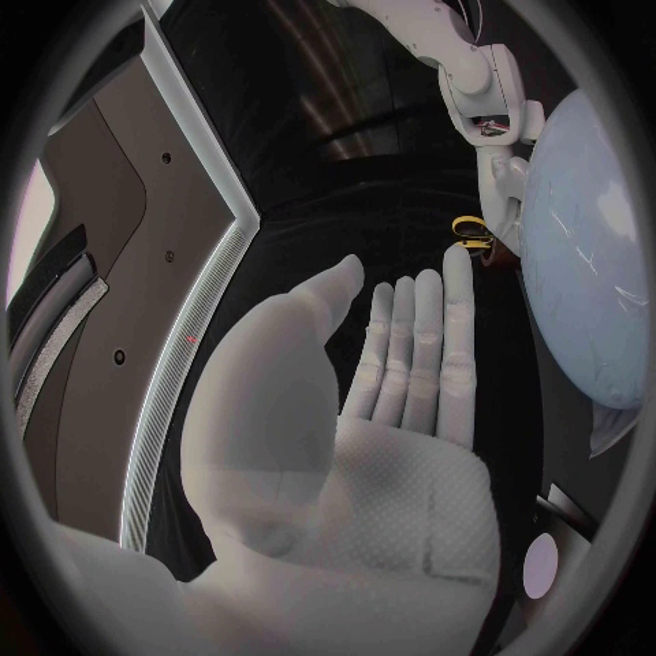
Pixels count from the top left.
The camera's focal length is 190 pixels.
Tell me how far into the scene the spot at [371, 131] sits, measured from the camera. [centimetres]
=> About 82.6 cm
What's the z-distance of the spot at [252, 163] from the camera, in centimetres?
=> About 115.2 cm
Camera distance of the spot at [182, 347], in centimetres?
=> About 106.3 cm
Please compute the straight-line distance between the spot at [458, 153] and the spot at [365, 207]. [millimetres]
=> About 631 mm
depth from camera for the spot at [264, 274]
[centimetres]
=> About 117.6 cm
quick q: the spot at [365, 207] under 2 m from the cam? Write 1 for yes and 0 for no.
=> 1
